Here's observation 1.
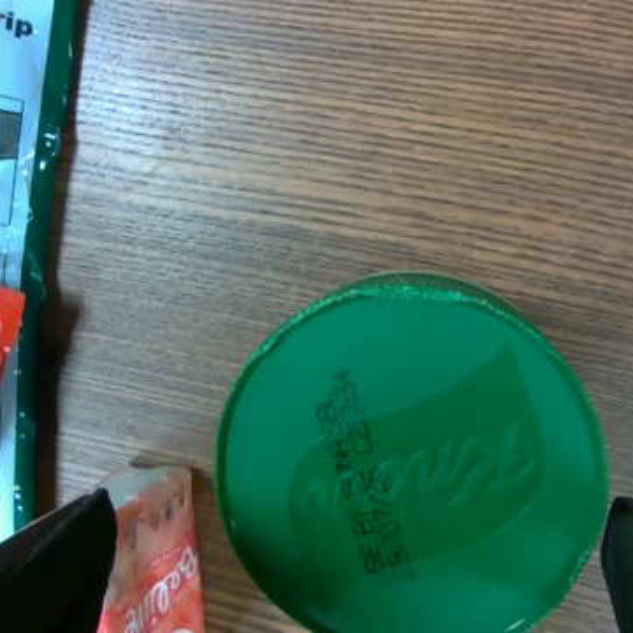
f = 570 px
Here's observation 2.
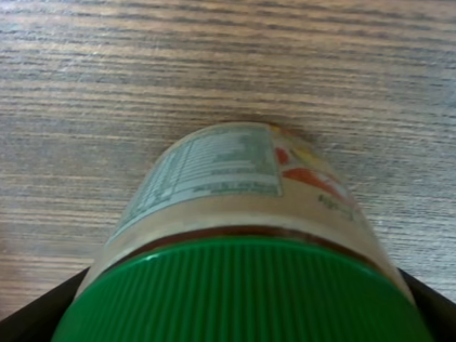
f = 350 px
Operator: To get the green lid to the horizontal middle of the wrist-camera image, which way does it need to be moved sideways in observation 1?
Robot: left
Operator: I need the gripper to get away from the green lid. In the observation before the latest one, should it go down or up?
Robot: down
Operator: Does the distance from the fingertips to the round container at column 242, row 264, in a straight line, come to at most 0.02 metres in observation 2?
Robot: Nope.
